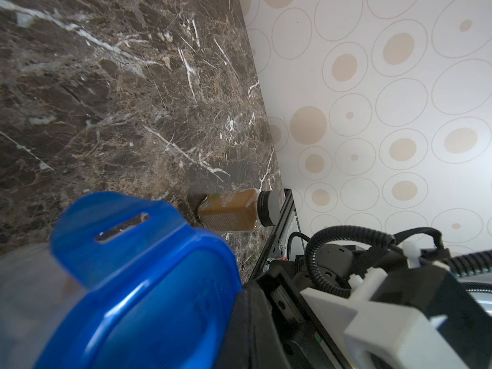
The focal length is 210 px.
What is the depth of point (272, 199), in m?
0.259
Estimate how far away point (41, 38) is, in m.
0.158
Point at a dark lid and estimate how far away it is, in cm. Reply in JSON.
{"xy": [269, 208], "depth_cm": 24.6}
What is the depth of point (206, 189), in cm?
31.3
